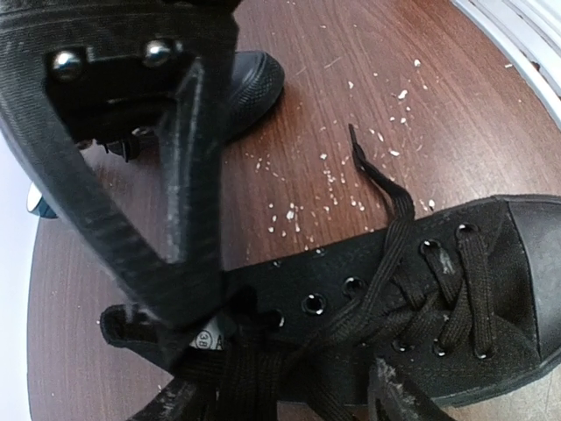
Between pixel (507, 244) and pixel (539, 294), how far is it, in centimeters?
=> 2 cm.
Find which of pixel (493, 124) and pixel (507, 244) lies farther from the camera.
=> Pixel (493, 124).
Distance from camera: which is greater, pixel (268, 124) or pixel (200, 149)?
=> Pixel (268, 124).
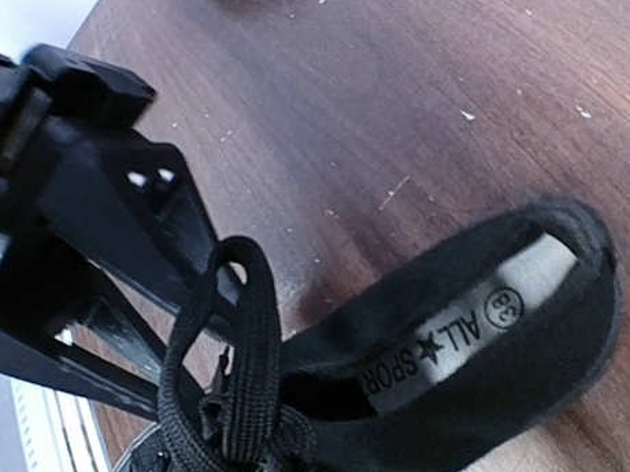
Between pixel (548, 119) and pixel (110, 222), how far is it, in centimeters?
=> 15 cm.
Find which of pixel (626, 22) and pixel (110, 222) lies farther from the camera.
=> Pixel (626, 22).
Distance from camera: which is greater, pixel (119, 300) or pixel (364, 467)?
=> Pixel (119, 300).
